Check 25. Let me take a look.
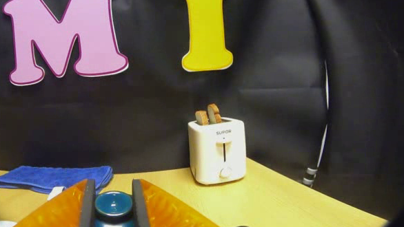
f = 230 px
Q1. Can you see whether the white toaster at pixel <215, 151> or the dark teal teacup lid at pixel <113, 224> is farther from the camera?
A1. The white toaster

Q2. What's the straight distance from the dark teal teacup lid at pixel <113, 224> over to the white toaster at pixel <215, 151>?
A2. Approx. 401 mm

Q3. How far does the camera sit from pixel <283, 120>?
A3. Approx. 617 mm

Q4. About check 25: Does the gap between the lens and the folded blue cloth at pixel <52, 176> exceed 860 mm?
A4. Nope

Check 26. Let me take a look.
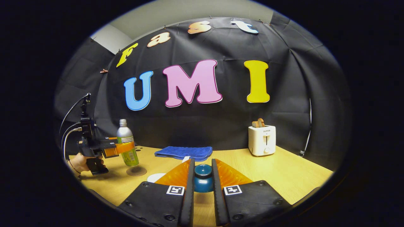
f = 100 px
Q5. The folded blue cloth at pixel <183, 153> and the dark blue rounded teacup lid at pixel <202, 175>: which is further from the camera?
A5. The folded blue cloth

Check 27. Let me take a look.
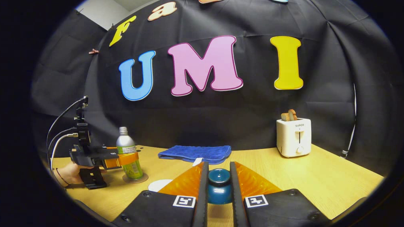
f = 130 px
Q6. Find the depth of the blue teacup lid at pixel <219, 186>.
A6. Approx. 98 mm

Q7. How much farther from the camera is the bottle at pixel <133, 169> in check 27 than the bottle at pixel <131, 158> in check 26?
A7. 64 mm

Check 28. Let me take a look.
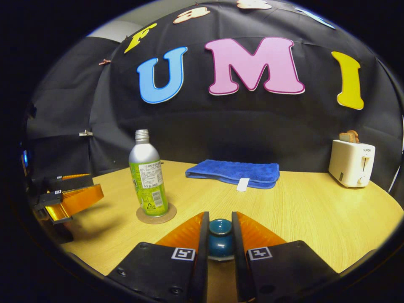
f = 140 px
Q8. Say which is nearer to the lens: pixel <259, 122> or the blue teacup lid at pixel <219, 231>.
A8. The blue teacup lid at pixel <219, 231>

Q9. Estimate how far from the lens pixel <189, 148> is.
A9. Approx. 654 mm

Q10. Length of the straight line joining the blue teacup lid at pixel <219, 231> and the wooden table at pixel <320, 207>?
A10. Approx. 290 mm

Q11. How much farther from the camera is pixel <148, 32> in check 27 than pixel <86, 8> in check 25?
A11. 185 mm

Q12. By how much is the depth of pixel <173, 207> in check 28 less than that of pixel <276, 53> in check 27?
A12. 162 mm

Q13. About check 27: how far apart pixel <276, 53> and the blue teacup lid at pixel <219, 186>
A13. Approx. 623 mm

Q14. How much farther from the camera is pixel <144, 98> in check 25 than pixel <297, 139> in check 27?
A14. 260 mm

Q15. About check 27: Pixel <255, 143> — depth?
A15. Approx. 604 mm

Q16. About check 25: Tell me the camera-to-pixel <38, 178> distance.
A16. Approx. 491 mm

